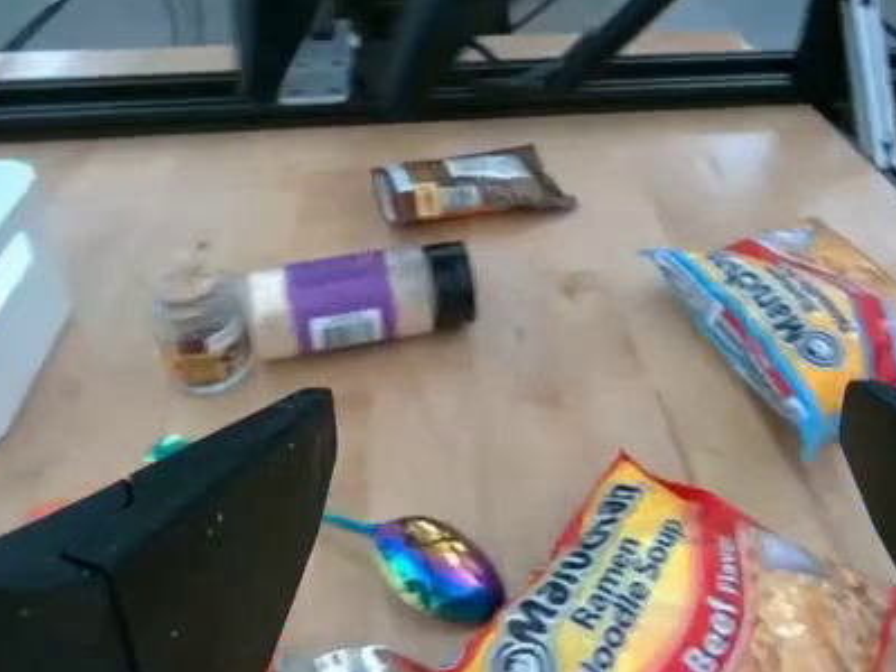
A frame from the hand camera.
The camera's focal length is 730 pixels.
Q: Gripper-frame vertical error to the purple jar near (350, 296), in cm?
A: down 7.3 centimetres
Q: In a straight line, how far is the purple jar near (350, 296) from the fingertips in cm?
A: around 26.2 centimetres
